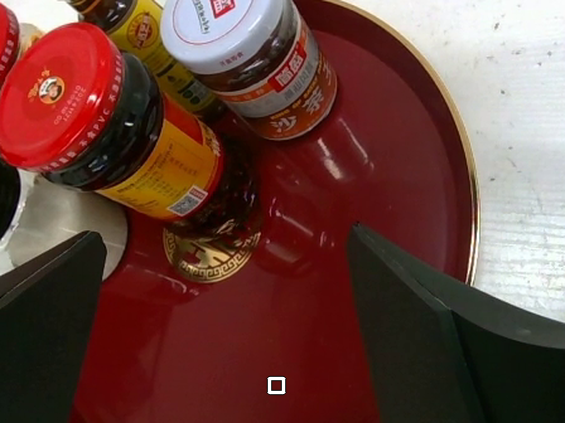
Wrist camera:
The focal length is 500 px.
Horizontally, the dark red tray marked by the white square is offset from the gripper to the right.
